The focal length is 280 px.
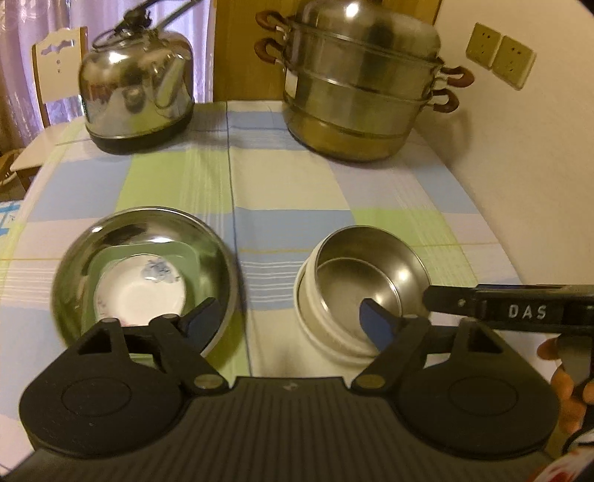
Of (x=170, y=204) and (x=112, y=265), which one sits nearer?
(x=112, y=265)

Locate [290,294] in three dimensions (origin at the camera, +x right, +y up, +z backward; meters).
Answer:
(0.001, -0.066, -0.303)

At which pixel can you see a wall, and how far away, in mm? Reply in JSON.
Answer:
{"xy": [519, 167], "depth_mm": 358}

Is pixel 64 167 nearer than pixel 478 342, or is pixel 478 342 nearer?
pixel 478 342

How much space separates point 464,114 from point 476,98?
51 mm

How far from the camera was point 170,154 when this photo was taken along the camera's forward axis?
0.428 meters

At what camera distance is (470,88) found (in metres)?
0.432

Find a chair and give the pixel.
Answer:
[55, 73]

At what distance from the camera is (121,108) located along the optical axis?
13.97 inches

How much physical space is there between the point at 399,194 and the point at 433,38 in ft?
0.908

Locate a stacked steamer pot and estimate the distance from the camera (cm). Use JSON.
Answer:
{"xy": [363, 96], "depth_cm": 36.5}

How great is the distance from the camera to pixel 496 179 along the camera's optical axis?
0.414 m

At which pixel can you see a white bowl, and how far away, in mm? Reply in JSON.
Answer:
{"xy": [326, 333], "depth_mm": 197}

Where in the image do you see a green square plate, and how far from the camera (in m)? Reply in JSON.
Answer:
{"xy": [185, 255], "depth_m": 0.303}

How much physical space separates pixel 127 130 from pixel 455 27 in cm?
71.5

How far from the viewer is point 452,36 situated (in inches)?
16.84

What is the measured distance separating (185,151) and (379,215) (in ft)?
1.110

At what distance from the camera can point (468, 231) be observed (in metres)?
0.413

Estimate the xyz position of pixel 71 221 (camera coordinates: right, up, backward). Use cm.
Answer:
(-31.8, 1.9, -31.0)

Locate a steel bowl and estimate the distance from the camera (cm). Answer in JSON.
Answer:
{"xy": [368, 267], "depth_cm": 26.6}

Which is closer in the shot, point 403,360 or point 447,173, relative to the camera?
point 403,360

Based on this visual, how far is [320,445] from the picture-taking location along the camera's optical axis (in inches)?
1.60

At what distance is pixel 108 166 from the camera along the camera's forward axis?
0.390 m
